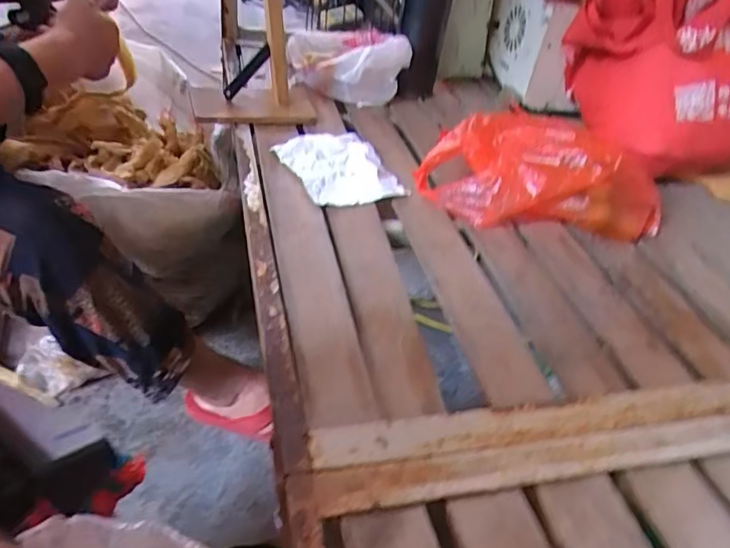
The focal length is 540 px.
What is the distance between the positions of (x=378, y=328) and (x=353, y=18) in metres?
2.171

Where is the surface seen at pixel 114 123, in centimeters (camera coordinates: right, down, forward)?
(-38.3, -22.9, 83.0)

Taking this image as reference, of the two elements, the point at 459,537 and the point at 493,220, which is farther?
the point at 493,220

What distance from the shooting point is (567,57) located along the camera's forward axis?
881mm

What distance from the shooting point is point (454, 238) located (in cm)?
62.1

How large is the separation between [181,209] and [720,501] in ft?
2.077

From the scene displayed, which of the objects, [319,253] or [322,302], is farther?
[319,253]

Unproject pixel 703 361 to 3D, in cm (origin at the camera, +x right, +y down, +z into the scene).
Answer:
(32.3, 8.3, 52.0)

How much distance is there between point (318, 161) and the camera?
69.7cm

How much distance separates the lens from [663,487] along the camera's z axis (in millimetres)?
399

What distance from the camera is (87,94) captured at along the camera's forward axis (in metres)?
0.804

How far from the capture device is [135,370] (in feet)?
2.057

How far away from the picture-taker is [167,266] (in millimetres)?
750

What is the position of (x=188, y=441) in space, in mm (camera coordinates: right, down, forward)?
(-252, 240, 780)

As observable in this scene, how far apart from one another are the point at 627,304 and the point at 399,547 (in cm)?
37.1

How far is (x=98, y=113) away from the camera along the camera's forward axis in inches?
33.34

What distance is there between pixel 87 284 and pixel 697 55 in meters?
0.792

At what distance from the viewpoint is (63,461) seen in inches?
8.36

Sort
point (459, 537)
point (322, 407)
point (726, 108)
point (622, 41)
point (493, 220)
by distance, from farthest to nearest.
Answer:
1. point (622, 41)
2. point (726, 108)
3. point (493, 220)
4. point (322, 407)
5. point (459, 537)

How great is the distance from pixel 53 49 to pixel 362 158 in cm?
37.0

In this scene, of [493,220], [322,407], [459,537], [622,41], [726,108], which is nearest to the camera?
[459,537]

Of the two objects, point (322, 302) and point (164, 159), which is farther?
point (164, 159)

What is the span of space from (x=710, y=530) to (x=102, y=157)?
2.627 feet
